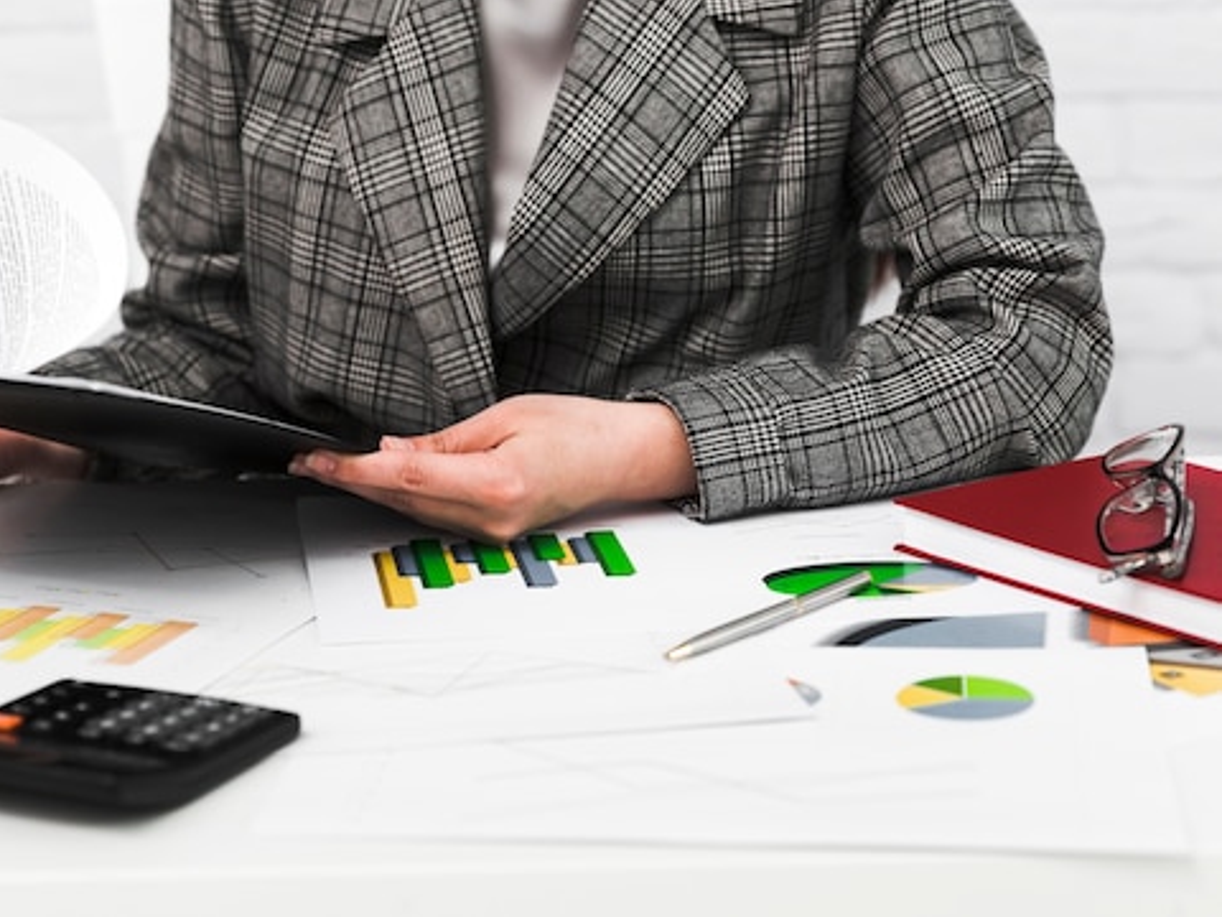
### Find the depth of the silver pen. (Unit: inches) Digits only.
42.6

### Which one is more in the foreground, the black calculator or the spot at pixel column 991, row 520?
black calculator

### Is the spot at pixel column 14, row 745 farther from the camera than the paper with bar chart seen at column 579, row 574?
Nope

### Straight-line distance, the silver pen seen at column 770, row 617 to the paper with bar chart seen at column 579, row 574 (inches)? Digits only.
4.2

